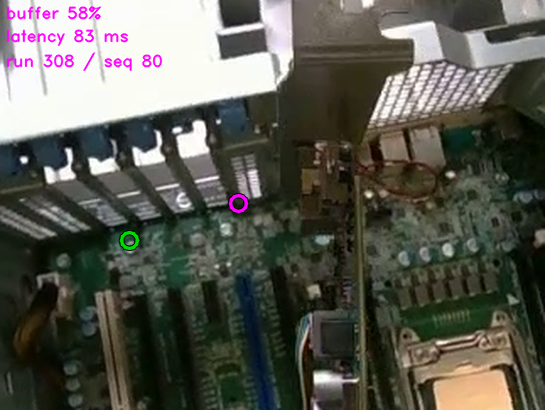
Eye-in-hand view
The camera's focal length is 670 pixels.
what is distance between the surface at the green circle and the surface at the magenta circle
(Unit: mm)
about 71 millimeters

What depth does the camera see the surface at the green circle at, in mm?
about 404 millimeters

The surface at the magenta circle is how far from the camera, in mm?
about 401 millimeters

